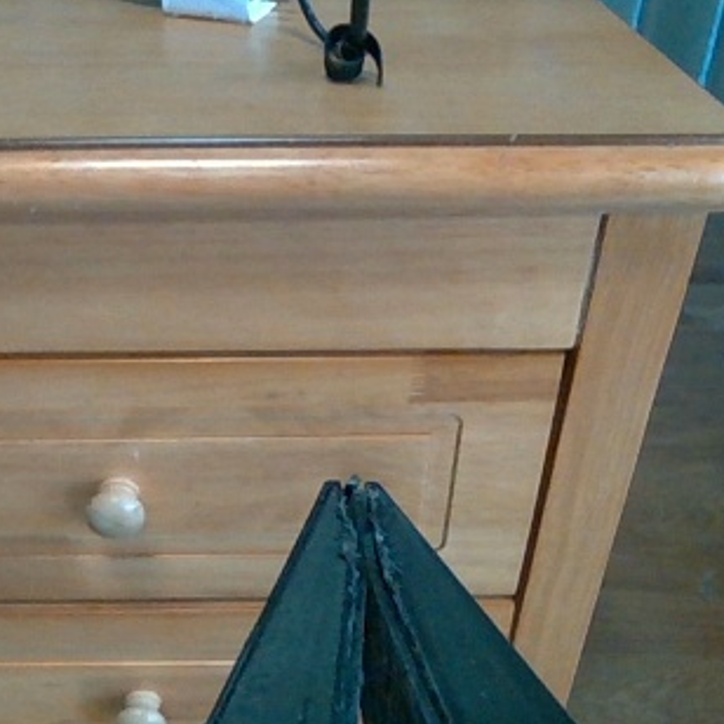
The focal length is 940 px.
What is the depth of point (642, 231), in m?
0.339
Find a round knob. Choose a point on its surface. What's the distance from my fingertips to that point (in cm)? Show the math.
Where the fingertips would meet: pixel (326, 506), depth ≈ 10.0 cm
Round knob: pixel (118, 513), depth ≈ 39.2 cm
Forward = object depth - fingertip depth = 39.2 - 10.0 = 29.2 cm
Right of the fingertips ≈ -6.4 cm
Down from the fingertips ≈ 6.9 cm
Total distance = √(forward² + right² + down²) = √(29.2² + (-6.4)² + 6.9²) = 30.7 cm
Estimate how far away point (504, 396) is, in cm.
38.2
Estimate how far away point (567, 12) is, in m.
0.447
